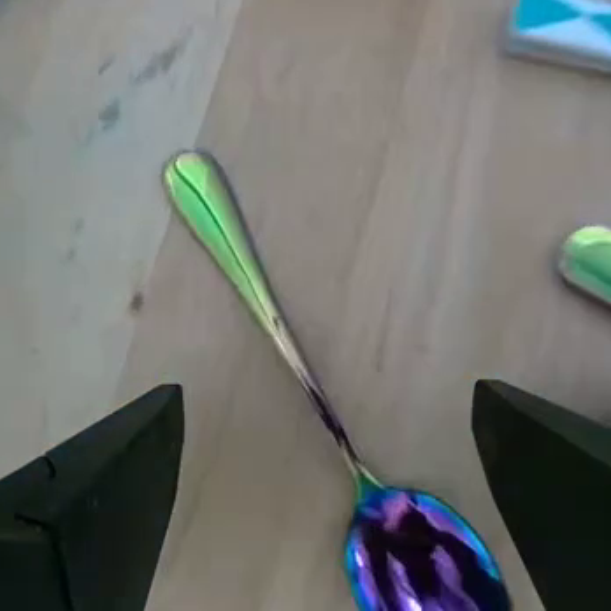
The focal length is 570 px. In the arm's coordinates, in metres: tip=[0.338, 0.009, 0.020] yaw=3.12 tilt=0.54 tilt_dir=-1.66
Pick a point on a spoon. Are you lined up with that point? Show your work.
Spoon: at (285, 350)
Where the gripper would land: (310, 401)
Gap right in the image ≈ -0.006 m
Gap up in the image ≈ 0.012 m
Image right, in the arm's axes = (cos(yaw), sin(yaw)) = (cos(3.12), sin(3.12)) = (-1.000, 0.022)
Image up, in the arm's axes = (-sin(yaw), cos(yaw)) = (-0.022, -1.000)
Move = gap right × image right + gap up × image up = -0.006 × (-1.000, 0.022) + 0.012 × (-0.022, -1.000) = (0.006, -0.012) m
Goal = tip + move = (0.338, 0.009) + (0.006, -0.012) = (0.344, -0.003) m
Distance to move = √(0.006² + (-0.012)²) = 0.013 m
Lined up (within 0.02 m)? 0.013 < 0.02, so yes
